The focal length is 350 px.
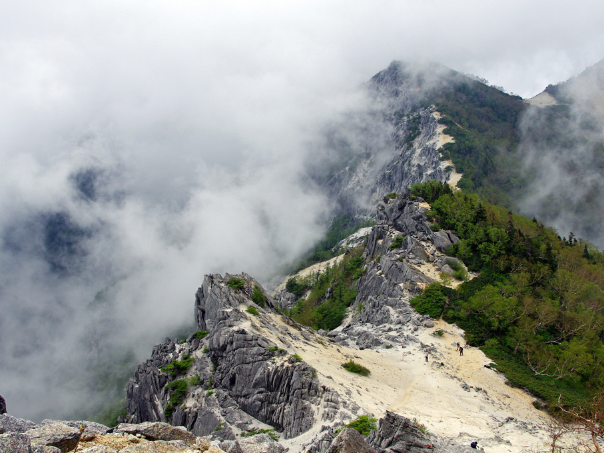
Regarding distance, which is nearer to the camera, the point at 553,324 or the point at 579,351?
the point at 579,351

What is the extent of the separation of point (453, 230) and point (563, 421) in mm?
49907

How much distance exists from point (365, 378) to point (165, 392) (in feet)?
63.3

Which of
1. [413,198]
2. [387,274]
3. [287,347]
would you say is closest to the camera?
[287,347]

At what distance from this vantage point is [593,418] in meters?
15.4

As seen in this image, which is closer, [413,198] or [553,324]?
[553,324]

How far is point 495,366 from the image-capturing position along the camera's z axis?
125ft

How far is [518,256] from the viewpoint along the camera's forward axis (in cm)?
5409

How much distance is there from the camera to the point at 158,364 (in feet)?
126

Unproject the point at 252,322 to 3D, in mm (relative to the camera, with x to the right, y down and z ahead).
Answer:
(-5137, 9928, 36109)

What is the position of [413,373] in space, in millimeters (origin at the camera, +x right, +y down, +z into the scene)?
(12162, 16007, 38215)

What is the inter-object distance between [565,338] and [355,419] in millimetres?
32903

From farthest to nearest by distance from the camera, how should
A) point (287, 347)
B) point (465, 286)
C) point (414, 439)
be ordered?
1. point (465, 286)
2. point (287, 347)
3. point (414, 439)

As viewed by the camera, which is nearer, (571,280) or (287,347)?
(287,347)

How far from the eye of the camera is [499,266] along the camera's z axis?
52962 millimetres

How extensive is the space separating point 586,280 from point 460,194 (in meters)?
30.3

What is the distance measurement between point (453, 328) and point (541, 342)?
9508mm

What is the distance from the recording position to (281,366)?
96.8 ft

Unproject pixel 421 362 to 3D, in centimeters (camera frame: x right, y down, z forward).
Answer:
(1370, 1570, 4040)

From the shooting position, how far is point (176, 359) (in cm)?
3682

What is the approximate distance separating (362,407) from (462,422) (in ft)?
27.6

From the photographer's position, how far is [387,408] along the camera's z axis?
2718cm

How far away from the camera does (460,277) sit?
181 ft
